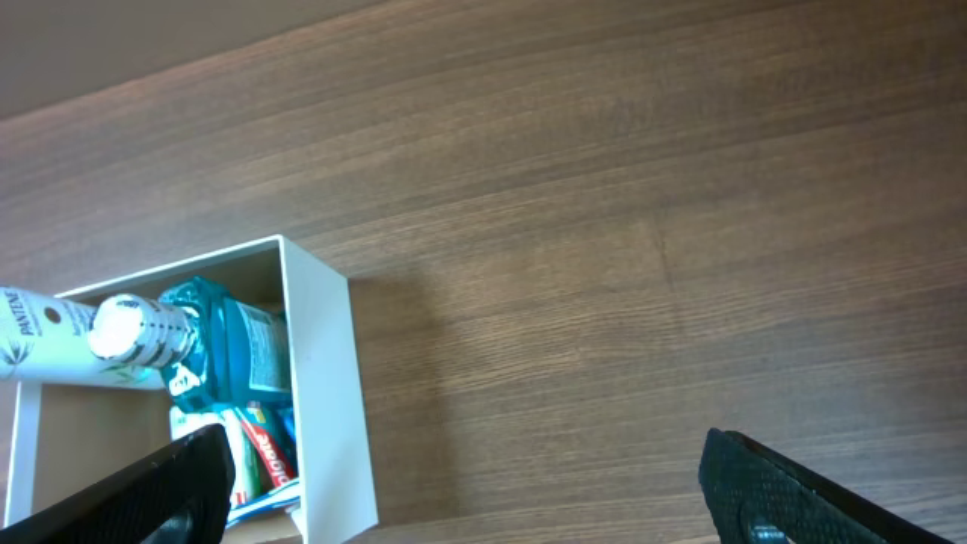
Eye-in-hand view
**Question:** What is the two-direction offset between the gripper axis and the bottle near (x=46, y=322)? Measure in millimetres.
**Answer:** 243 to the left, then 68 down

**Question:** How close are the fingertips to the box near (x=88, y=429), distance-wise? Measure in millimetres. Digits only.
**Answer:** 377

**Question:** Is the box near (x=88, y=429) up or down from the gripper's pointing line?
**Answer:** down

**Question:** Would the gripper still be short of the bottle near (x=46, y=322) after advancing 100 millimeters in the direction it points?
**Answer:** yes

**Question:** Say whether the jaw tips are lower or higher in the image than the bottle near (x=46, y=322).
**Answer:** lower

